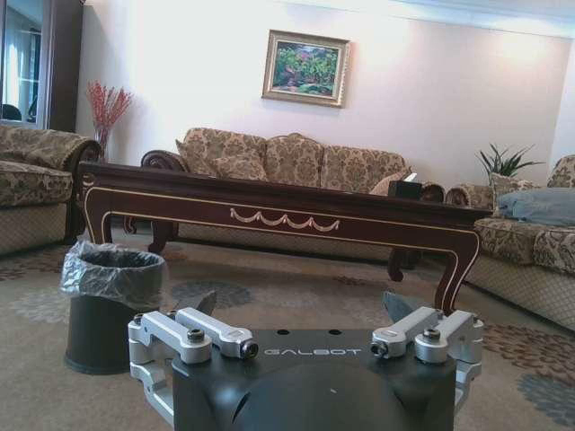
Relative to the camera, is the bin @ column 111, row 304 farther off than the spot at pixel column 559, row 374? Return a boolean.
false

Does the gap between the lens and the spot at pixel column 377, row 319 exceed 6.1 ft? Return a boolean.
false

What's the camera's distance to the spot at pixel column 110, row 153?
11.3 ft

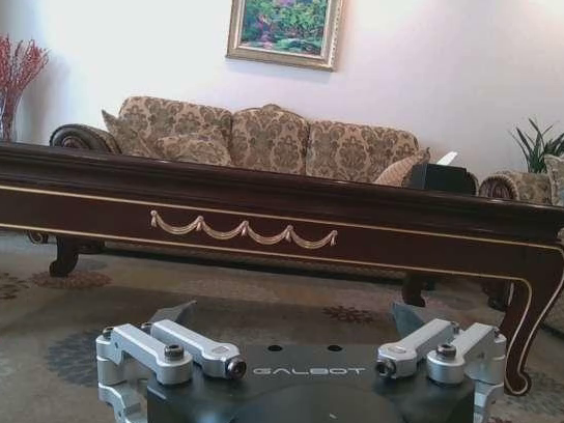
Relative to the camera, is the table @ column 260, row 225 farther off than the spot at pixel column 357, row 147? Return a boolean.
false

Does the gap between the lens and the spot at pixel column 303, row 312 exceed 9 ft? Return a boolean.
false

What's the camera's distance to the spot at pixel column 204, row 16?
9.6 ft

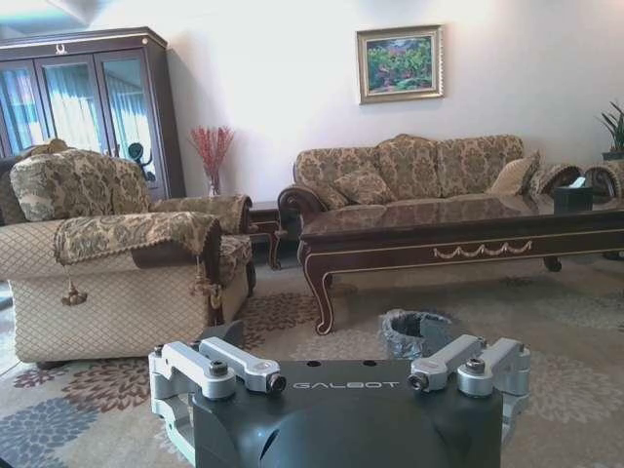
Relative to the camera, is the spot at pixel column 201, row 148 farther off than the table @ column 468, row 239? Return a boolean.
true

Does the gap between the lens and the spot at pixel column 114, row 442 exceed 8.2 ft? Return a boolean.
false

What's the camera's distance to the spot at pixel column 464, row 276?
8.5 ft

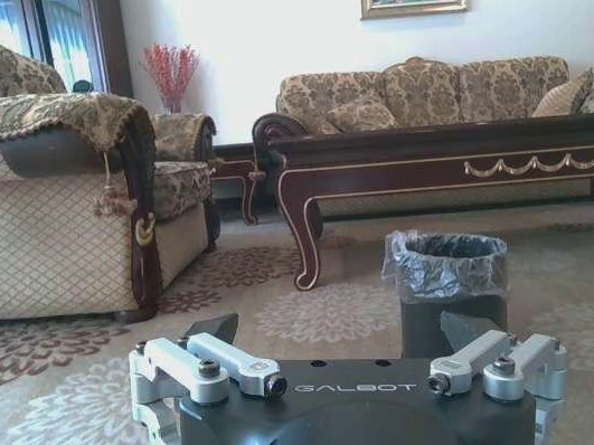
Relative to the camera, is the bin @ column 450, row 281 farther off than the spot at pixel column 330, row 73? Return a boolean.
false

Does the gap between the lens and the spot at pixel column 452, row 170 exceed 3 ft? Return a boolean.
true

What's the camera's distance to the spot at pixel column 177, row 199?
5.0 ft

